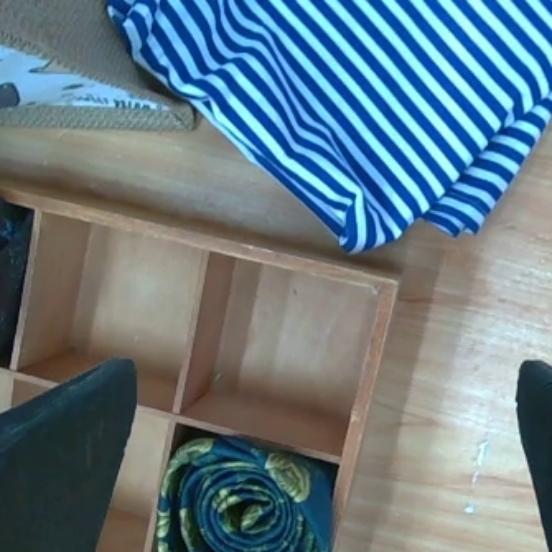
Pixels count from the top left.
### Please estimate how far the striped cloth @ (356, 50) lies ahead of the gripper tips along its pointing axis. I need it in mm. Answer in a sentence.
Along the gripper's pointing direction, the striped cloth lies ahead of the fingertips by 209mm.

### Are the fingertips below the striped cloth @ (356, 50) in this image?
Yes.

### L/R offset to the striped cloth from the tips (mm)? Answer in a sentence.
Laterally, the striped cloth lies away from the gripper tips by 9mm to the right.

